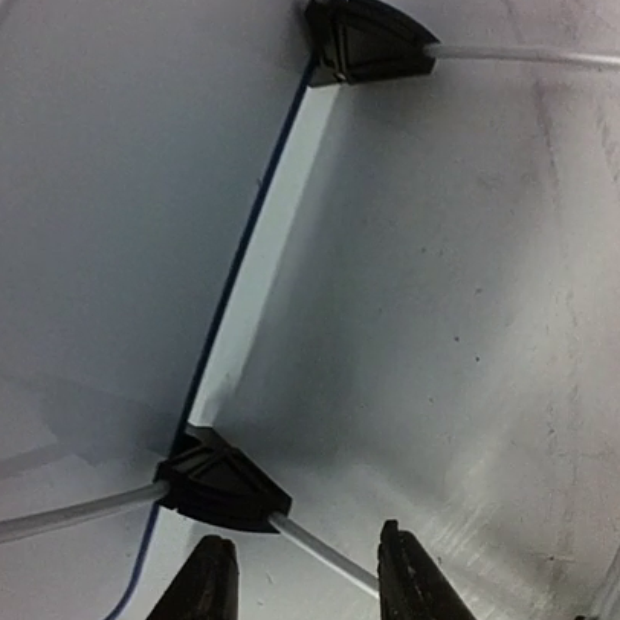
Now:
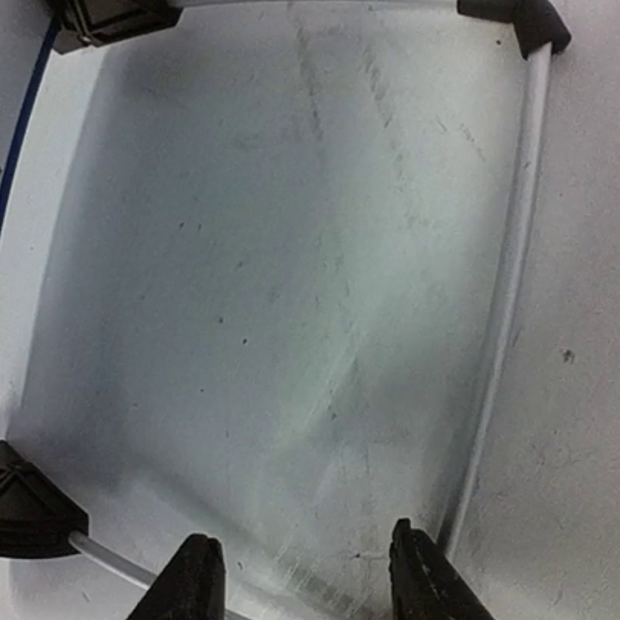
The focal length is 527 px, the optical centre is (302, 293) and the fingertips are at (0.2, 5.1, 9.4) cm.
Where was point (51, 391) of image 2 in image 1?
[270, 386]
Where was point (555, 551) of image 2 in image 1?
out of view
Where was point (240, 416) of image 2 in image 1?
[465, 424]
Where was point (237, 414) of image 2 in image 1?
[463, 422]
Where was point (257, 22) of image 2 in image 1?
[501, 76]
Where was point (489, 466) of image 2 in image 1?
out of view
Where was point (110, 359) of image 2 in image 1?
[339, 363]
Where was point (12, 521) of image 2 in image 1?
[221, 491]
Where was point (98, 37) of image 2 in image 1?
[353, 76]
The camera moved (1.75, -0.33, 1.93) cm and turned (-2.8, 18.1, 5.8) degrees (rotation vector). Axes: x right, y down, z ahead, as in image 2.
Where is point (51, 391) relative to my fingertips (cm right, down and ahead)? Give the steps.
Same point in image 1: (270, 386)
Lens distortion: too large to triangulate
Depth by eye ≈ 16.2 cm
Right of the camera ≈ -8.5 cm
Down from the camera ≈ 3.3 cm
From the fingertips = (right, down, depth) - fingertips = (-8.5, 3.3, 16.2) - (0.2, 5.1, 9.4) = (-8.7, -1.8, 6.8) cm
Would the fingertips close on that exact spot? no
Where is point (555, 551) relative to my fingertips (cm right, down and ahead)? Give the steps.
Same point in image 1: out of view, so can't triangulate
Depth by eye ≈ 8.5 cm
Right of the camera ≈ 4.9 cm
Down from the camera ≈ 5.0 cm
From the fingertips = (right, down, depth) - fingertips = (4.9, 5.0, 8.5) - (0.2, 5.1, 9.4) = (4.7, -0.1, -0.9) cm
Would the fingertips close on that exact spot? maybe
